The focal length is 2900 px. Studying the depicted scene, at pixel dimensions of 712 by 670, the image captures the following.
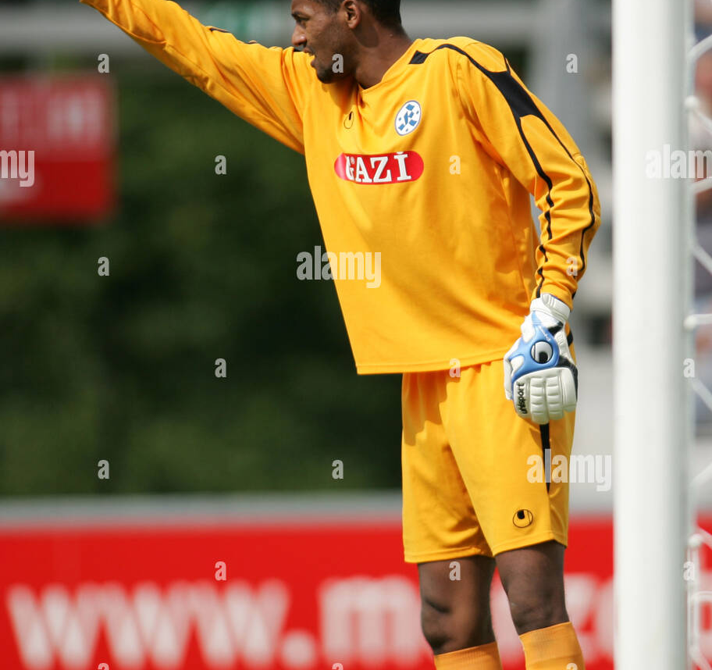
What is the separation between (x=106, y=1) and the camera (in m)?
6.30

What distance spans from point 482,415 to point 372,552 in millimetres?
5210

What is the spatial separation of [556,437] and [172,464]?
58.1 feet

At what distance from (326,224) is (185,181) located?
692 inches

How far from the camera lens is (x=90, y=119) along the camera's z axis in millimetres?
18383

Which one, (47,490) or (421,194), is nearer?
(421,194)

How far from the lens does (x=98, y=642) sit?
1122 cm

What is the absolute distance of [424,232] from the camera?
6026 mm

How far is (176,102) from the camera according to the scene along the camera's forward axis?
23.9 metres

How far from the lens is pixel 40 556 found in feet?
37.1

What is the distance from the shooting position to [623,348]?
601 cm

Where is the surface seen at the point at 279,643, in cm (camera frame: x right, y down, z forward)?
(-29, 119, 1118)

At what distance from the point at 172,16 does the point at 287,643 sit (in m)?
5.16

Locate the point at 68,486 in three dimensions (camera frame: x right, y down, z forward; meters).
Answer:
(-2.30, 1.21, 23.16)

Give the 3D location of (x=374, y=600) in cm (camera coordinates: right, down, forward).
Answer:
(7, 102, 1115)

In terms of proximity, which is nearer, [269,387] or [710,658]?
[710,658]

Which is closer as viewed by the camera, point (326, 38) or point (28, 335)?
point (326, 38)

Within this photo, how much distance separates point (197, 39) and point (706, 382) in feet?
21.0

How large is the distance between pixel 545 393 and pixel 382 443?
18781 mm

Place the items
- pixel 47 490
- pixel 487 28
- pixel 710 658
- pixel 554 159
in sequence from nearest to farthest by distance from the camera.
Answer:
1. pixel 554 159
2. pixel 710 658
3. pixel 487 28
4. pixel 47 490

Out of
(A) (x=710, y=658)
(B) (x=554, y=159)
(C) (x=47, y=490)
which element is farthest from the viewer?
(C) (x=47, y=490)

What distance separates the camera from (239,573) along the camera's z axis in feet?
36.8

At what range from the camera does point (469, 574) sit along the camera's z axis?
6.23 m
